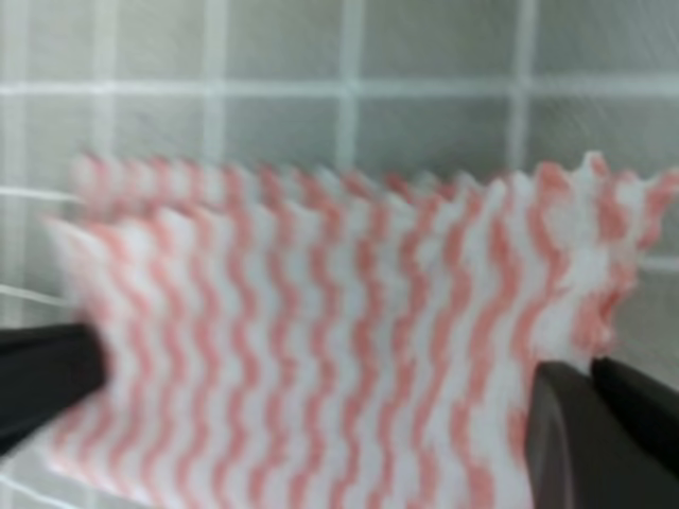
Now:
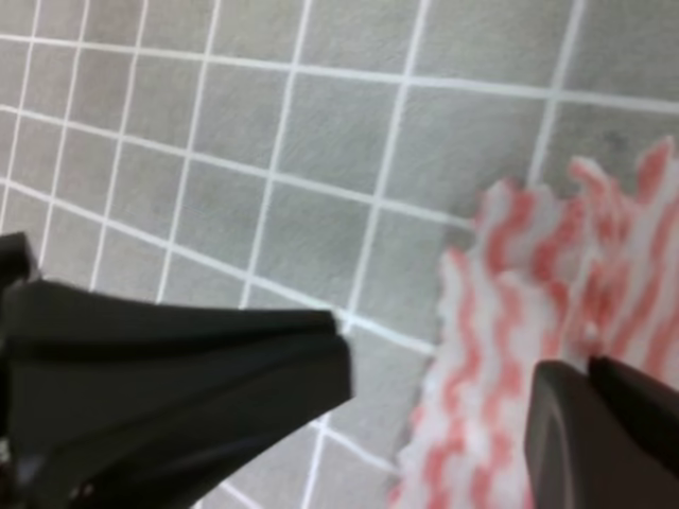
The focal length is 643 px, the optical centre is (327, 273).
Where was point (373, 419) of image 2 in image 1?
hidden
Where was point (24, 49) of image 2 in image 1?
out of view
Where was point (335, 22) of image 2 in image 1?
out of view
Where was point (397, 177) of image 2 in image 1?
[31, 171]
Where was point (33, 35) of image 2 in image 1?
out of view
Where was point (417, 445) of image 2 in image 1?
hidden
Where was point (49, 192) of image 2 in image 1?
out of view
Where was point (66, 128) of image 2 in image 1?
out of view
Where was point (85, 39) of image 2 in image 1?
out of view
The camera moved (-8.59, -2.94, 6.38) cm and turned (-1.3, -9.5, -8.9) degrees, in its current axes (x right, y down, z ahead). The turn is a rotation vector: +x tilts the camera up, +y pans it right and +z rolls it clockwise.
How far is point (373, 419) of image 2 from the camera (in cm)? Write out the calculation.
Same point in image 1: hidden, so can't triangulate
Depth ≈ 20.5 cm
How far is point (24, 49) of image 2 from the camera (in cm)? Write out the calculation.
Same point in image 1: out of view, so can't triangulate
Depth ≈ 34.5 cm
